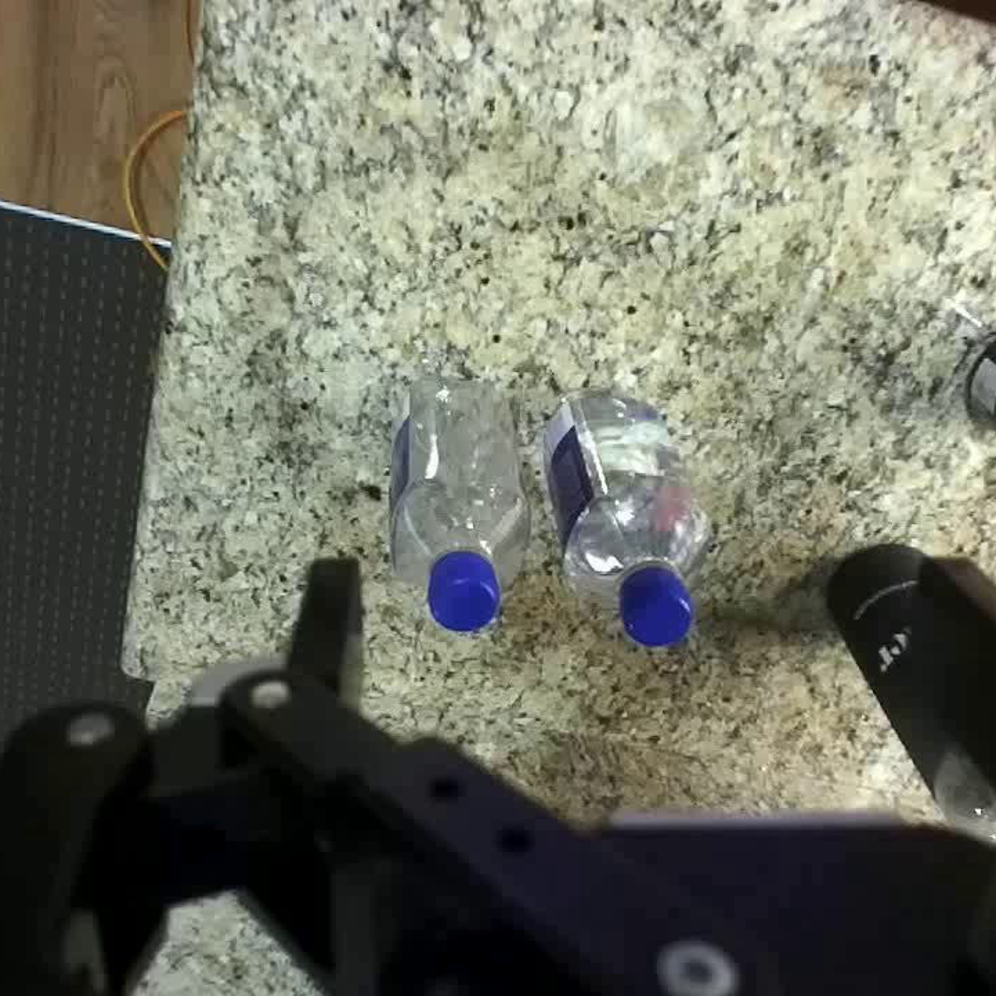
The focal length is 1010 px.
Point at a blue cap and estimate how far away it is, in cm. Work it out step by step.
Pixel: (462, 578)
Endpoints: (463, 552), (463, 631)
Apparent size = 631 − 552 = 79 px
Actual size ≈ 3.4 cm
Distance from the camera = focal length × actual size / apparent size = 1010 × 3.4 / 79 = 43.5 cm
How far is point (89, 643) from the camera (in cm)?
170.7
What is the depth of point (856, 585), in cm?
61.5
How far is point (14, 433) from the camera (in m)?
1.508
